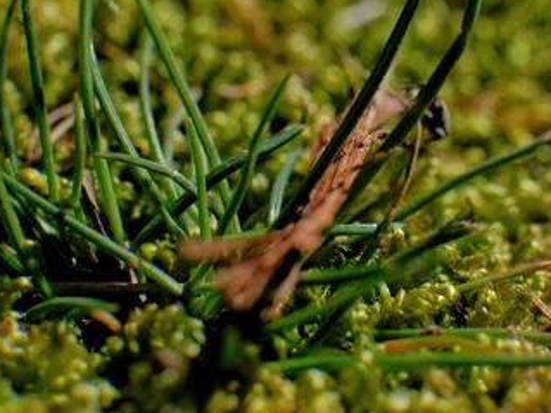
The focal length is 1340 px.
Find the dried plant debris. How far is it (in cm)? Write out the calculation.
Pixel: (304, 220)
Edge pixels: (227, 301), (401, 97)
Size in the image = sqrt((401 - 227)^2 + (301 - 97)^2) = 268 px
Physical size ≈ 2.4 cm
Distance = focal length * physical size / size in the image = 1340 * 2.4 / 268 = 12.0 cm
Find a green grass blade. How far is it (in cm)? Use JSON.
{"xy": [392, 37], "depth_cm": 11.8}
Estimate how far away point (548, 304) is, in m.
0.138
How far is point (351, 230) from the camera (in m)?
0.127
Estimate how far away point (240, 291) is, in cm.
11.9
